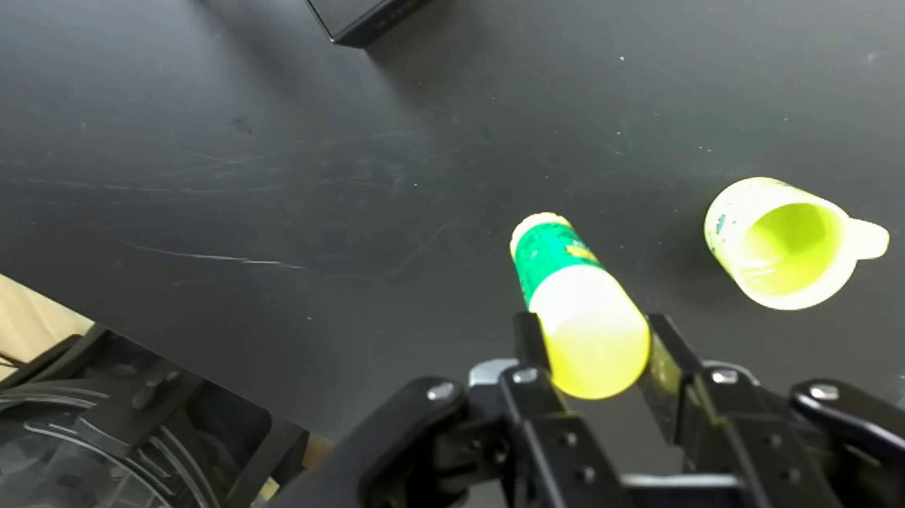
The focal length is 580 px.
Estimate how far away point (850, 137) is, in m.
0.483
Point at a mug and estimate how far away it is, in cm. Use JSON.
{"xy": [788, 242], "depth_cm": 49.0}
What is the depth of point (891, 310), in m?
0.529
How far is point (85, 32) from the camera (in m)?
0.525
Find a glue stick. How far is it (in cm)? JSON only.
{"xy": [593, 322], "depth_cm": 15.6}
